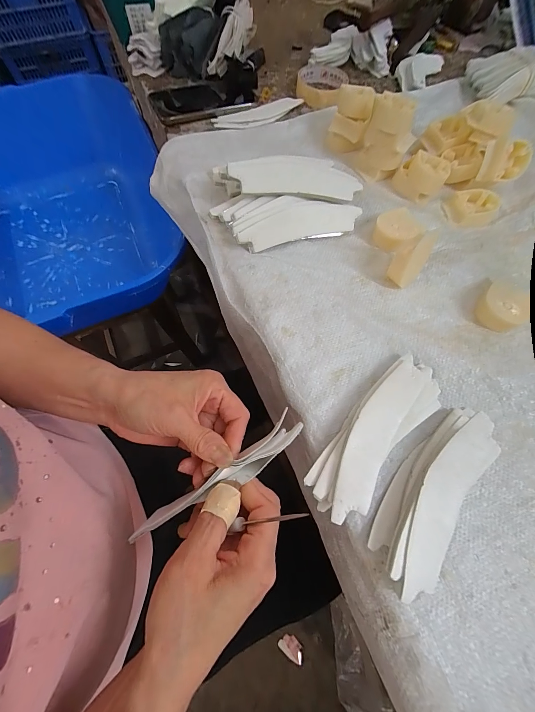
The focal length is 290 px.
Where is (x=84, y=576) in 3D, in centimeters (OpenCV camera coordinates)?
(-12.4, 15.0, 19.7)

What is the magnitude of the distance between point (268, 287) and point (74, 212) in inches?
25.66

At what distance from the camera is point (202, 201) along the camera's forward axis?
385 mm

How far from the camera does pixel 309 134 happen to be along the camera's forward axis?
46.1 cm

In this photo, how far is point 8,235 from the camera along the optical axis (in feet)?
2.223

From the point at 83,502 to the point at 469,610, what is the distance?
0.995ft

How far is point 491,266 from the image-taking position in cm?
34.7

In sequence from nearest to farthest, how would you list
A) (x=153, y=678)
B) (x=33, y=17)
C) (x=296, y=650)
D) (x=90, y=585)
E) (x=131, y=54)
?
1. (x=153, y=678)
2. (x=90, y=585)
3. (x=131, y=54)
4. (x=296, y=650)
5. (x=33, y=17)

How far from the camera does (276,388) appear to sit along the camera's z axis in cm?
30.5

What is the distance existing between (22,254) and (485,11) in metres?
1.153

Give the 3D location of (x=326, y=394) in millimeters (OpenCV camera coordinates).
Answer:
(58, 38, 284)

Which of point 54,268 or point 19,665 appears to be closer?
point 19,665

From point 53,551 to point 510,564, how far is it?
0.344 meters

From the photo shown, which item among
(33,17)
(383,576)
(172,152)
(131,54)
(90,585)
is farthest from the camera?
(33,17)

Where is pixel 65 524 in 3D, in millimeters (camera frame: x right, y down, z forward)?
(-143, 119, 204)

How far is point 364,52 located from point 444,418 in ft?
2.396

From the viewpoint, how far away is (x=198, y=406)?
224 millimetres

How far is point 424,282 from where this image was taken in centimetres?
34.7

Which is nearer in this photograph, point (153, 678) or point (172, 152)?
point (153, 678)

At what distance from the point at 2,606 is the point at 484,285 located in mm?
487

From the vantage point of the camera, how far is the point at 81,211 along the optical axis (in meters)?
0.698

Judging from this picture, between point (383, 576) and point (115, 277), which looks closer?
point (383, 576)

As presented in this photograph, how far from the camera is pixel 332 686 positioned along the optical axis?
70.9 centimetres
